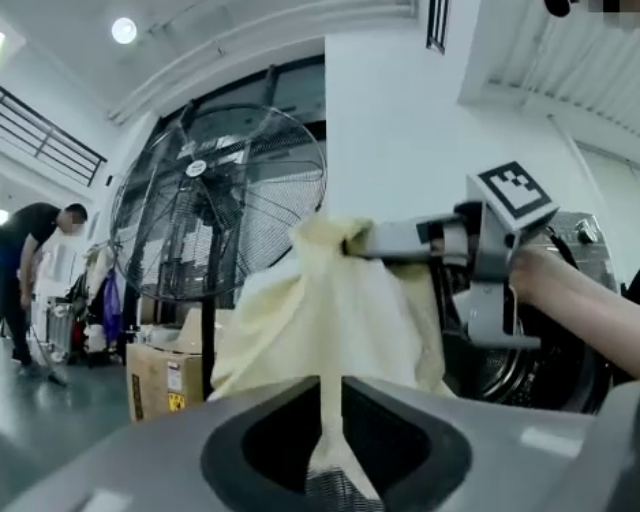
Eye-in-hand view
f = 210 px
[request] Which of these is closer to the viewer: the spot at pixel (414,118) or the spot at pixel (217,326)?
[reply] spot at pixel (217,326)
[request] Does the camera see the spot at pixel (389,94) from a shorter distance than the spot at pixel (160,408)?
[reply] No
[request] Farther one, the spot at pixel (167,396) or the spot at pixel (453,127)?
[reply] spot at pixel (453,127)
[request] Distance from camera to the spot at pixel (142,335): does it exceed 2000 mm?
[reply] No
